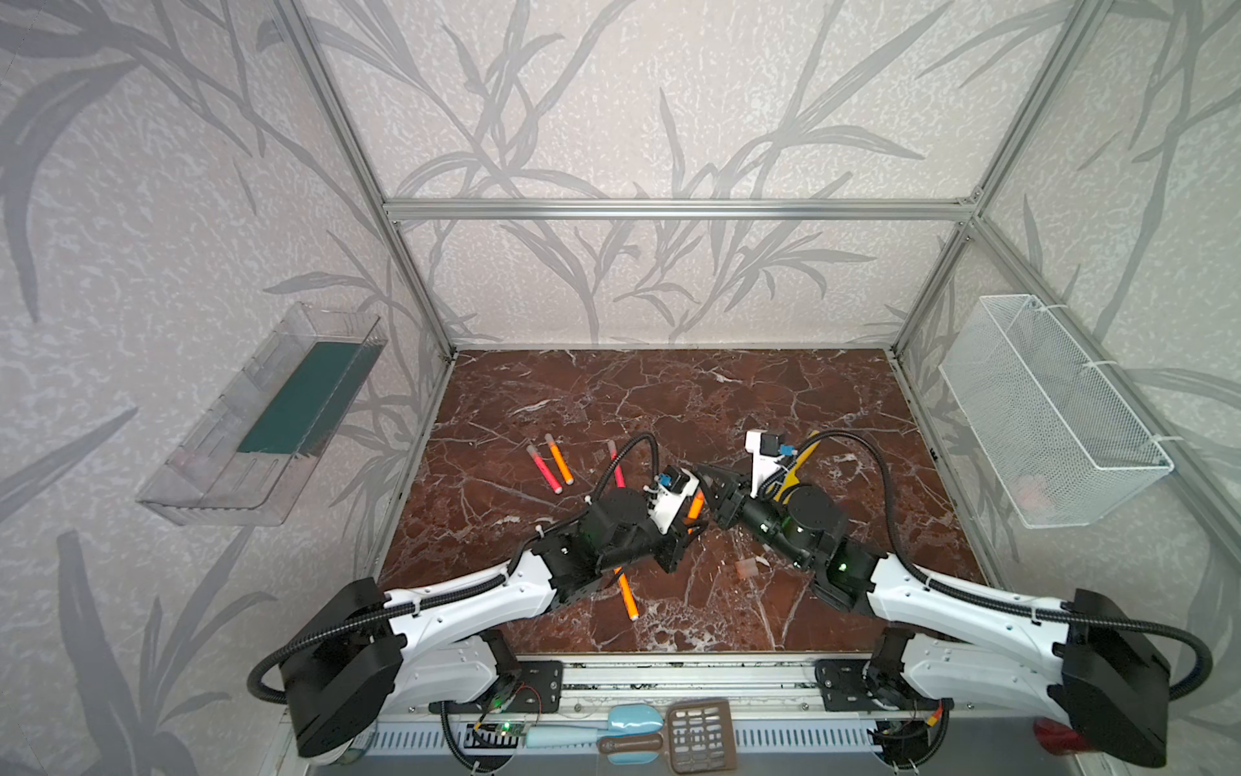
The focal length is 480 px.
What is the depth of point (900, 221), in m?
1.015
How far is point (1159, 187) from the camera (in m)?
0.644
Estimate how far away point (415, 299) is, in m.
1.107
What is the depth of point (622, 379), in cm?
117.8
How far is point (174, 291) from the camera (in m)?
0.570
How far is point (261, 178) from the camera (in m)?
0.696
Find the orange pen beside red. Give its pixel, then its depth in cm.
(550, 439), 105.1 cm
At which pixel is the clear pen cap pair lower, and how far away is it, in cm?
(746, 568), 86.8 cm
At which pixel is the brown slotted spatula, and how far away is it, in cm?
(699, 737), 71.5 cm
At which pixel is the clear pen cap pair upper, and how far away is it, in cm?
(744, 570), 86.9 cm
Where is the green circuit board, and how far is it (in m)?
(479, 735), 0.733 m
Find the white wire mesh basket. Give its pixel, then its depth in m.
(1068, 443), 0.634 m
